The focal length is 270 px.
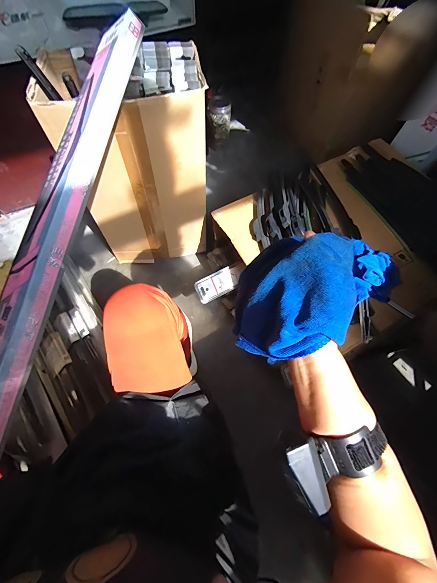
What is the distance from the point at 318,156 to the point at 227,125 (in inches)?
16.88

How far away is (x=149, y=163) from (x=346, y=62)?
0.800 meters

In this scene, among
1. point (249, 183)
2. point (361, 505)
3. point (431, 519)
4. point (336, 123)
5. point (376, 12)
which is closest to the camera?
point (361, 505)

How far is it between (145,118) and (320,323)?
0.532 metres

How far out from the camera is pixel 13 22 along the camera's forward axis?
740mm

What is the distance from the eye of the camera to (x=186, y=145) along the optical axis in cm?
61.8

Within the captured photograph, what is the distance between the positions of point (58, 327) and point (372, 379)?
965mm

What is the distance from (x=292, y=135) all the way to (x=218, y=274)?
30.55 inches

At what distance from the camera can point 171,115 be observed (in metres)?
0.548

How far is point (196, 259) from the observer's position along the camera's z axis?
100.9cm

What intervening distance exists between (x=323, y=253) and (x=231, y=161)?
46.88 inches

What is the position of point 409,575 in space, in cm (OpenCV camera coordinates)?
(14.7, 21.8, 20.5)

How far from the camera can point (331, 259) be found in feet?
0.819

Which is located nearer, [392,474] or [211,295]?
[392,474]

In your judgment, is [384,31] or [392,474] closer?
[392,474]

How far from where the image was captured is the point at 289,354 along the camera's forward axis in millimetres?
266

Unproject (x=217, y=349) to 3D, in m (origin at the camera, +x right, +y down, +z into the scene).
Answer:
(-0.003, 0.184, 0.852)

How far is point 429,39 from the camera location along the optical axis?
30.58 inches

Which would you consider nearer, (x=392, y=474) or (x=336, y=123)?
(x=392, y=474)

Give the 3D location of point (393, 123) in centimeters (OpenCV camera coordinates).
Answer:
(60.8, -58.0, 92.3)

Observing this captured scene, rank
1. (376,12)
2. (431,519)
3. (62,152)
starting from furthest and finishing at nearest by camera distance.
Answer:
(376,12), (431,519), (62,152)

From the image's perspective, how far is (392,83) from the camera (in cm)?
87.1

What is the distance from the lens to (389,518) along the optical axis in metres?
0.230
